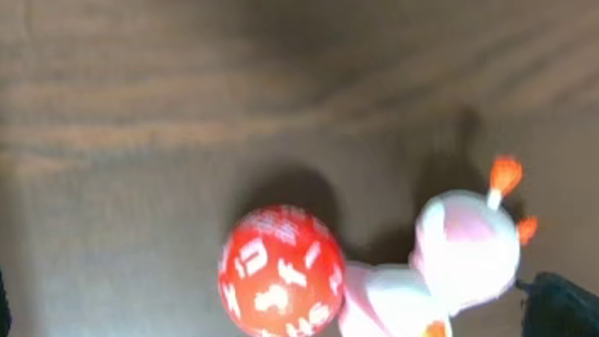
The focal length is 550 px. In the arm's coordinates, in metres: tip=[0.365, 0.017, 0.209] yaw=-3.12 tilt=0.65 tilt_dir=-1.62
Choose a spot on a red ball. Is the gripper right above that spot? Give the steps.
Red ball: pixel (283, 263)
Going straight down, the gripper lands at: (238, 264)
Error right in the image ≈ 0.020 m
Error up in the image ≈ 0.001 m
Image right, in the arm's axes = (cos(yaw), sin(yaw)) = (cos(-3.12), sin(-3.12)) = (-1.000, -0.022)
Image up, in the arm's axes = (-sin(yaw), cos(yaw)) = (0.022, -1.000)
Move = error right × image right + error up × image up = 0.020 × (-1.000, -0.022) + 0.001 × (0.022, -1.000) = (-0.020, -0.001) m
Goal = tip + move = (0.365, 0.017) + (-0.020, -0.001) = (0.345, 0.016) m
Distance to move = √((-0.020)² + (-0.001)²) = 0.02002 m
Lined up (within 0.02 m)? 0.02002 ≥ 0.02, so no
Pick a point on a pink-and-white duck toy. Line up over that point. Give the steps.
Pink-and-white duck toy: pixel (403, 298)
Going straight down, the gripper lands at: (238, 264)
Error right in the image ≈ 0.081 m
Error up in the image ≈ -0.017 m
Image right, in the arm's axes = (cos(yaw), sin(yaw)) = (cos(-3.12), sin(-3.12)) = (-1.000, -0.022)
Image up, in the arm's axes = (-sin(yaw), cos(yaw)) = (0.022, -1.000)
Move = error right × image right + error up × image up = 0.081 × (-1.000, -0.022) + (-0.017) × (0.022, -1.000) = (-0.081, 0.015) m
Goal = tip + move = (0.365, 0.017) + (-0.081, 0.015) = (0.284, 0.032) m
Distance to move = √((-0.081)² + 0.015²) = 0.082 m
Lined up to begin with (within 0.02 m)? 0.082 ≥ 0.02, so no
